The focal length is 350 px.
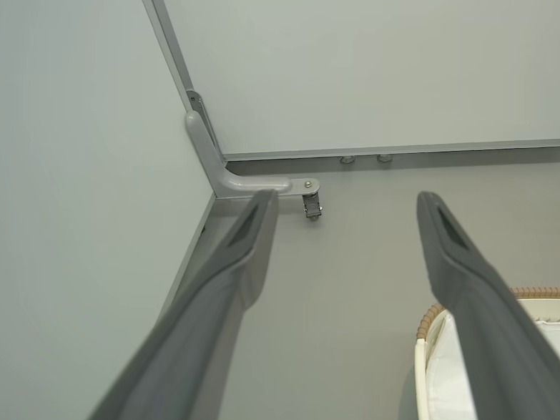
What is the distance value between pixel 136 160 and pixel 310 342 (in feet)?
1.183

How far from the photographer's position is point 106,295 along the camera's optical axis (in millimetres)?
436

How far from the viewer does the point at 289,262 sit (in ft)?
2.188

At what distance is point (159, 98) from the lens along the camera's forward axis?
0.538m

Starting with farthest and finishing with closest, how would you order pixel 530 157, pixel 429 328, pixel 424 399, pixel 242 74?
pixel 530 157, pixel 242 74, pixel 429 328, pixel 424 399

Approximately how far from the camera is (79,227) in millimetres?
396

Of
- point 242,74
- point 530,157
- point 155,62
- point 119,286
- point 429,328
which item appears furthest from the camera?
point 530,157

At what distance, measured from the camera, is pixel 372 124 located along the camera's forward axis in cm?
70.2

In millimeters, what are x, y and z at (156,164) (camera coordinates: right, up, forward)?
(-173, 67, 532)

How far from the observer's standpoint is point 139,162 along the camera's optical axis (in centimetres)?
49.6

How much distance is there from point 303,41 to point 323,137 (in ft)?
0.668

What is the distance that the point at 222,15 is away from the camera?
601 mm

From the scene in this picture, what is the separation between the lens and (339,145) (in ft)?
2.463

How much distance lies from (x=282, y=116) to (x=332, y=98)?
0.362 feet

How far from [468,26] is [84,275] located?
66.5 cm

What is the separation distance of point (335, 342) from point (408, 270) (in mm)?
178

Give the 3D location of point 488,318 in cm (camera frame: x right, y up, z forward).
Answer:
(3.9, -2.0, 6.1)

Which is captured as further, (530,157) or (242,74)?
(530,157)

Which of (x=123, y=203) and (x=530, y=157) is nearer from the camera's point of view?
(x=123, y=203)

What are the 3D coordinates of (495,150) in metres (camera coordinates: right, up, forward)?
(0.522, 0.143, 0.774)

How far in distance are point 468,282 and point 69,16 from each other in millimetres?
451

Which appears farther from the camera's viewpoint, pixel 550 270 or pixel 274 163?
pixel 274 163

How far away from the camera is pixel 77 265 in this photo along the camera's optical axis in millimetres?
395
